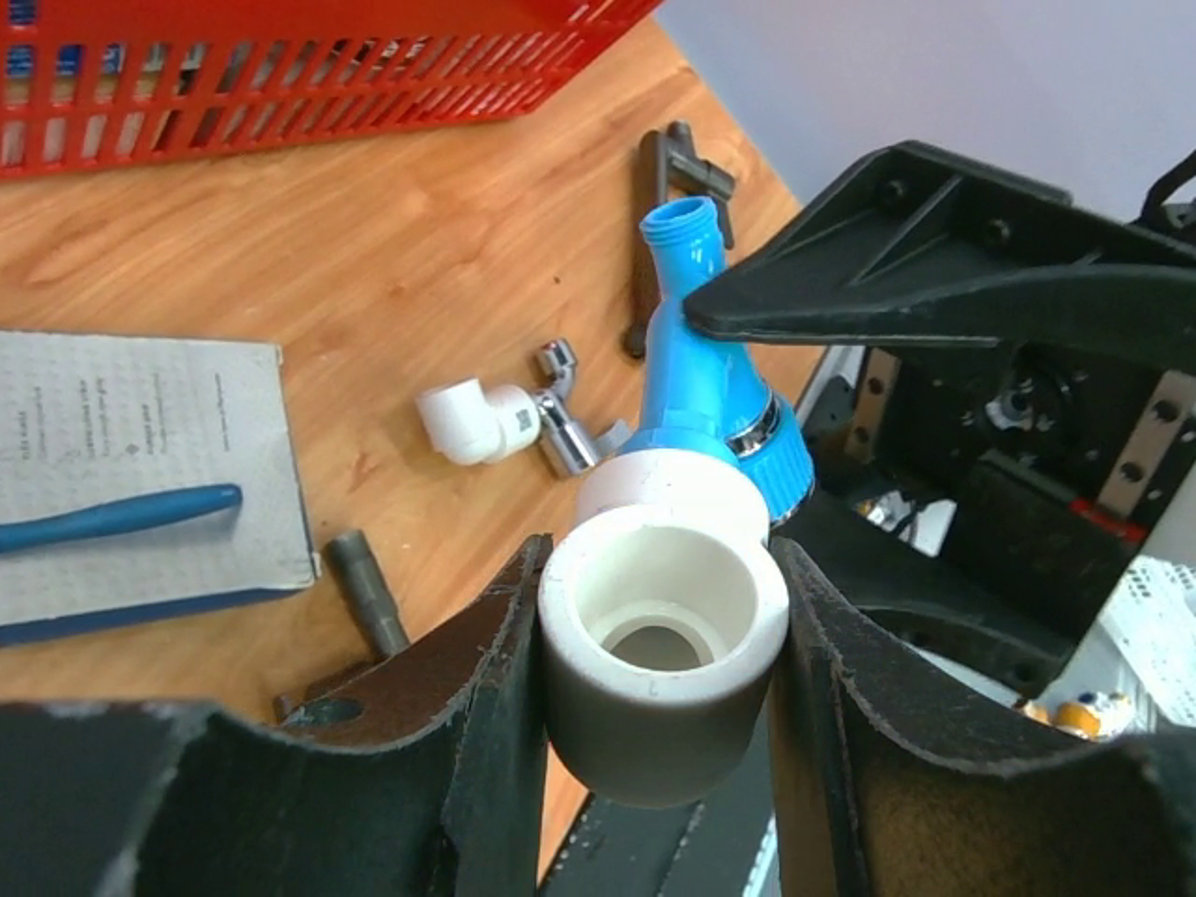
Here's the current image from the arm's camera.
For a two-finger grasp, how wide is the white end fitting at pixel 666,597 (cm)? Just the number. 3.4
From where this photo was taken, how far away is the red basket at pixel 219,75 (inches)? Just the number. 13.1
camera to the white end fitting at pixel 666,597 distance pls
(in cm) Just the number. 12.9
